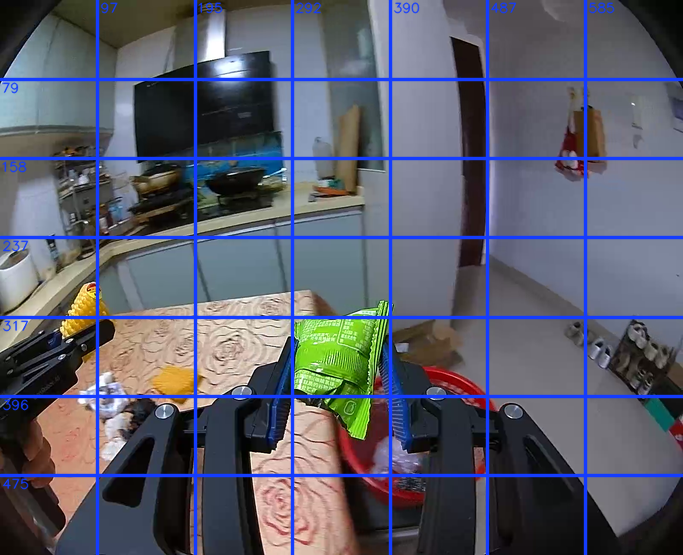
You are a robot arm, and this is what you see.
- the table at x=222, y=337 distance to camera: 45.7 centimeters
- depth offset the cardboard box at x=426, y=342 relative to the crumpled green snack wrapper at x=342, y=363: 94.8 centimeters
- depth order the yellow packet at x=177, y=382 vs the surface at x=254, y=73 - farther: the surface at x=254, y=73
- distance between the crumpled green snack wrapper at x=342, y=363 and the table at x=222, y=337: 42.9 centimeters
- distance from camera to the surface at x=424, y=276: 100.7 centimeters
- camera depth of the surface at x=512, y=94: 130.2 centimeters
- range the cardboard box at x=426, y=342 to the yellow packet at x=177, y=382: 95.4 centimeters
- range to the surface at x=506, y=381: 103.1 centimeters
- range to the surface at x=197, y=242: 97.6 centimeters
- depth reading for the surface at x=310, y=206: 104.9 centimeters
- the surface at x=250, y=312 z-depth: 53.2 centimeters
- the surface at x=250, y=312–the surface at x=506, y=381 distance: 119.7 centimeters
